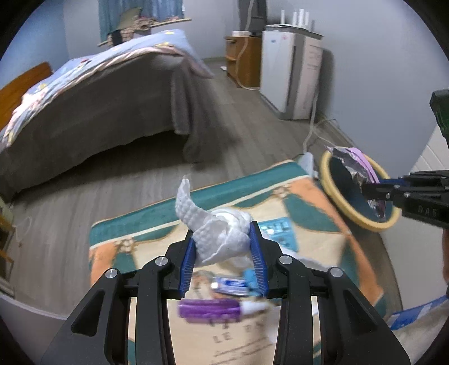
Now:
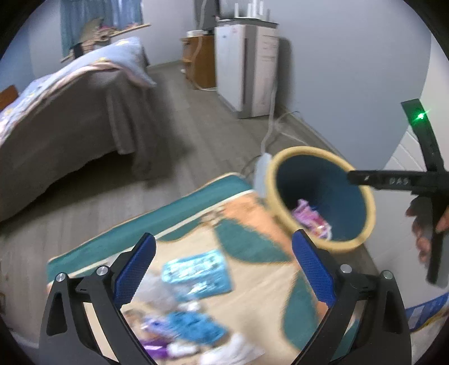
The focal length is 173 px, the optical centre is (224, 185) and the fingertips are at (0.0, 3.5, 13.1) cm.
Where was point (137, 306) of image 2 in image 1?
[205, 268]
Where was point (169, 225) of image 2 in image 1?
[242, 194]
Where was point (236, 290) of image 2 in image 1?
[301, 251]
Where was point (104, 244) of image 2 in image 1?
[172, 207]
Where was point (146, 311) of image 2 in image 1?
[215, 272]
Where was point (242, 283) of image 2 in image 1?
[305, 246]
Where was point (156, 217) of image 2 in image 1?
[224, 189]
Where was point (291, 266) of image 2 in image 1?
[341, 235]
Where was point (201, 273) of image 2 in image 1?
[273, 234]
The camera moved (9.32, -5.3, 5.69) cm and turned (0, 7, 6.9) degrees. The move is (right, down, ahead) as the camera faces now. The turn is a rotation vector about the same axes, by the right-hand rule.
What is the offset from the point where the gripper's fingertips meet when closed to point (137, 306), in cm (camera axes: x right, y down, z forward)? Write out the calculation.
In image 1: (205, 268)
Lens distortion: too large to triangulate
Estimated depth ≈ 19.5 cm
Right of the camera ≈ -13.7 cm
Down from the camera ≈ 18.9 cm
Offset = (right, down, depth) − fingertips = (-13.7, 18.9, 19.5) − (0.0, 3.5, 13.1) = (-13.7, 15.4, 6.4) cm
Would closing now pinch that exact spot? no
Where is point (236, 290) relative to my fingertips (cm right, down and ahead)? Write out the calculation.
In image 1: (301, 251)
Lens distortion: too large to triangulate
Estimated depth ≈ 21.7 cm
Right of the camera ≈ 1.6 cm
Down from the camera ≈ 15.1 cm
Offset = (right, down, depth) − fingertips = (1.6, 15.1, 21.7) − (0.0, 3.5, 13.1) = (1.6, 11.6, 8.6) cm
Would closing now pinch that exact spot? no
